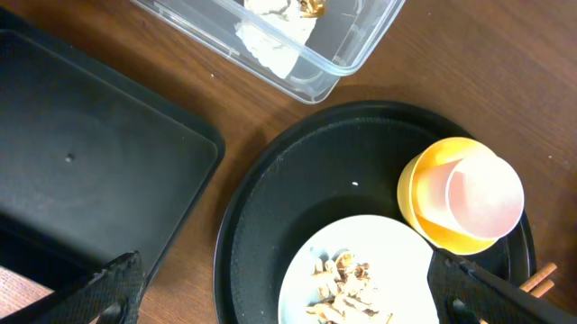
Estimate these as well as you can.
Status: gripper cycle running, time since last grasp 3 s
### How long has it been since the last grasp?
3 s

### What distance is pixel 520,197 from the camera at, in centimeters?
26.2 centimeters

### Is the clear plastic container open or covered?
Open

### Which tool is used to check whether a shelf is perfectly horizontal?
A spirit level

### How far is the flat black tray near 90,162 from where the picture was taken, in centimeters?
29.0 centimeters

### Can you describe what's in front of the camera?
A black rectangular tray and a round black tray sit on a brown wooden surface. The round tray holds a white plate with small pale brown pieces on it, and a yellow cup with a pink one tucked inside. A clear plastic container with something white and crumpled and something gold in it is at the top.

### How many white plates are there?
There is one white plate.

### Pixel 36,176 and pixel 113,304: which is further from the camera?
pixel 36,176

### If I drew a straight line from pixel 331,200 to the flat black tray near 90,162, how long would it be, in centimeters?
25.1 centimeters

